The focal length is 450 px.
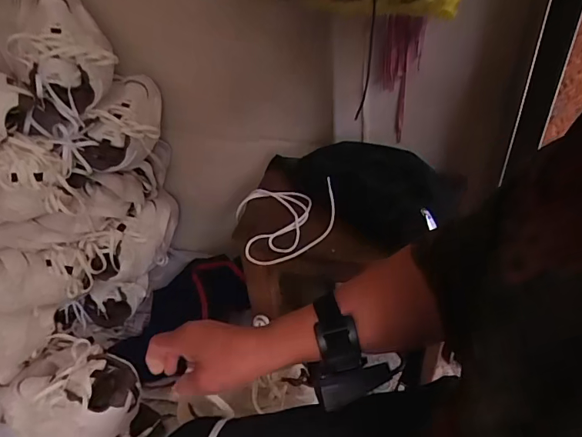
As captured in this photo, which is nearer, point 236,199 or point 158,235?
point 158,235

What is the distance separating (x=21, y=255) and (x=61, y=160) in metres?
0.177

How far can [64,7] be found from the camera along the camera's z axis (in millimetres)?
780

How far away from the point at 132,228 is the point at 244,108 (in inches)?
14.09

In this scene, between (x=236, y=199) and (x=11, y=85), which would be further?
(x=236, y=199)

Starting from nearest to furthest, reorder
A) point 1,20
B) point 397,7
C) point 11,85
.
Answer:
point 397,7
point 11,85
point 1,20

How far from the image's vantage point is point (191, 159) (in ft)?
3.385

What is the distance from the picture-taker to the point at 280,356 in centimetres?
40.3

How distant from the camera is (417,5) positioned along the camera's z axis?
499 millimetres

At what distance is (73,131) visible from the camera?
0.793 m

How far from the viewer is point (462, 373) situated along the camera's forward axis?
0.261 m

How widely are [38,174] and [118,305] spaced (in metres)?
0.336

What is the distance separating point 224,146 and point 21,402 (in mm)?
707

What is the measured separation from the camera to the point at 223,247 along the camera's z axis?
1179 millimetres

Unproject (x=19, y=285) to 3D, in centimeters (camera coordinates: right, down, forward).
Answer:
(-46.7, 11.6, 78.0)

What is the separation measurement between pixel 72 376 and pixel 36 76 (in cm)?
49.0

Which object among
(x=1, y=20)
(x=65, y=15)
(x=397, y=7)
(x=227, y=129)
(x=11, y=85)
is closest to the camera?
(x=397, y=7)

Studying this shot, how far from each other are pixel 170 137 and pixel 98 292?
35.9 centimetres

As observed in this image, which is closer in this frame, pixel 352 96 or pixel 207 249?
pixel 352 96

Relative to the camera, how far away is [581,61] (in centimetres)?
58.4

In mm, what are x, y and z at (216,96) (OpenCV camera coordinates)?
(-153, -251, 934)

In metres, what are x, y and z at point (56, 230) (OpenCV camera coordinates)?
(-0.425, 0.022, 0.822)

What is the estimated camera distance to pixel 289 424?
1.385ft
